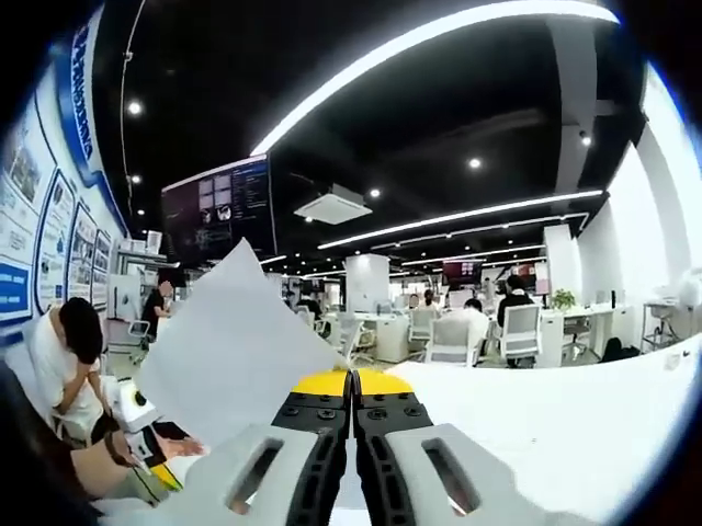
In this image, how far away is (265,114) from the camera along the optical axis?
1.936 meters

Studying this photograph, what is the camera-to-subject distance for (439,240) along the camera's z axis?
17.686ft

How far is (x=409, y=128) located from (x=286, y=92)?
1417mm

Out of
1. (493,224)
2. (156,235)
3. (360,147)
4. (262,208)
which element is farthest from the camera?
(493,224)

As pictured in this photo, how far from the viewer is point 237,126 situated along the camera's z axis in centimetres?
203.2

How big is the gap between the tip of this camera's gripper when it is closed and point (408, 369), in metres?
1.048

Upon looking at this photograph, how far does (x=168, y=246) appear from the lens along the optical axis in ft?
2.616

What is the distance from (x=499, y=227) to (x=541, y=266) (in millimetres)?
1809

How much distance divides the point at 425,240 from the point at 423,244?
0.116 metres

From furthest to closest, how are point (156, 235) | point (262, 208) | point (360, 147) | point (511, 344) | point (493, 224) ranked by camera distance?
1. point (493, 224)
2. point (156, 235)
3. point (360, 147)
4. point (511, 344)
5. point (262, 208)

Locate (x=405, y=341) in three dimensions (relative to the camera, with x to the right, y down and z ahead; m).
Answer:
(0.944, 1.315, 3.829)

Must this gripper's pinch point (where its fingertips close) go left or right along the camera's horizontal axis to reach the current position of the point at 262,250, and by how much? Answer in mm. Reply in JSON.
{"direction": "left", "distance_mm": 321}

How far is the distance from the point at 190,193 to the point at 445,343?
2402mm

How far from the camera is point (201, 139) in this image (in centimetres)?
208.9

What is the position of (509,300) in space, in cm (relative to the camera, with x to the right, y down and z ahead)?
(170.7, 37.2, 205.5)

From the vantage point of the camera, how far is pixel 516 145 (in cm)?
216.2

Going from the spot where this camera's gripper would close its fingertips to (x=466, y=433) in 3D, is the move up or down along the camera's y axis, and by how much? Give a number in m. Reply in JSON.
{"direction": "down", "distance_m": 0.365}

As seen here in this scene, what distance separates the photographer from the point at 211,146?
2247 millimetres

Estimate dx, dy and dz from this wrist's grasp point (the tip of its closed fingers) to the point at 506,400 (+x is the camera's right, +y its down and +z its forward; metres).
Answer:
(0.491, 0.380, 0.401)

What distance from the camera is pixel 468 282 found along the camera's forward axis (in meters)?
2.890

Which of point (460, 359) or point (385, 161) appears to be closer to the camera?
point (460, 359)

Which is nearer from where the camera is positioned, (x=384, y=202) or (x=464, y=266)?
(x=464, y=266)

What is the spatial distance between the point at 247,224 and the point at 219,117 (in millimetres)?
2122

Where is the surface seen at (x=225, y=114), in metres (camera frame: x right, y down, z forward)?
(-1.354, -1.636, 1.808)

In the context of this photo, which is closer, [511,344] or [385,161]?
[511,344]

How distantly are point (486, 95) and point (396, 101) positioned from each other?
97.0 centimetres

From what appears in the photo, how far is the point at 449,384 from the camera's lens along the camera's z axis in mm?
776
